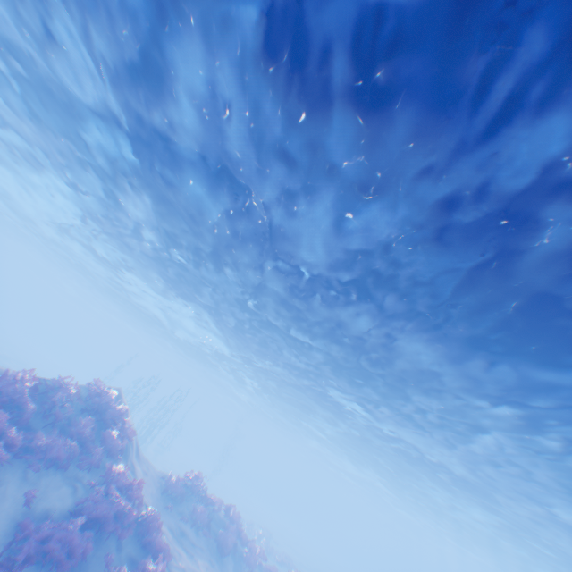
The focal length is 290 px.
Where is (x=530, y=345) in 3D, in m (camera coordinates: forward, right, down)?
(9.28, 7.93, 1.93)

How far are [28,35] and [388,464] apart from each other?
4100 cm

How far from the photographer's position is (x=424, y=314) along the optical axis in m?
10.8

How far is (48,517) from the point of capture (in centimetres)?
900

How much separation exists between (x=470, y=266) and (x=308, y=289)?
689cm

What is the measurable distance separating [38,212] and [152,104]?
28387mm

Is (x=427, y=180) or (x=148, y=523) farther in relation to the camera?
(x=148, y=523)

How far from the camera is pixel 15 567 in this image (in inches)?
305

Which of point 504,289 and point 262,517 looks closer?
point 504,289

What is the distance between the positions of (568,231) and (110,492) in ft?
53.1

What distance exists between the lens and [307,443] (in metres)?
50.8

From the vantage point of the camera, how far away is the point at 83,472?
35.4 feet

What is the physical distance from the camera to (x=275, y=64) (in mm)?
7020

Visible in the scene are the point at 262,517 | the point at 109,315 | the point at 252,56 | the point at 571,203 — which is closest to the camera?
the point at 571,203

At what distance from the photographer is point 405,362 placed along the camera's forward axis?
551 inches

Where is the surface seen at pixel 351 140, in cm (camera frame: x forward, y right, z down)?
(742, 170, -377)

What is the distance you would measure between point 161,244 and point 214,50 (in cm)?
1354

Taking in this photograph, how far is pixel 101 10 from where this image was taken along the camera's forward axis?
27.6 ft

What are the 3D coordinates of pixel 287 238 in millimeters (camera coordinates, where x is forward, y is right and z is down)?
(11695, 55, -1955)

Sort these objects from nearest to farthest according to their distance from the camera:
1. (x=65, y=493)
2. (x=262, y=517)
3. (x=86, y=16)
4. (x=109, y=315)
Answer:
1. (x=86, y=16)
2. (x=65, y=493)
3. (x=262, y=517)
4. (x=109, y=315)

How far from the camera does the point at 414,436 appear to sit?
820 inches

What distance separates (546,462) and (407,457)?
43.4ft

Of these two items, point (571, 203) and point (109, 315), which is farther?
point (109, 315)
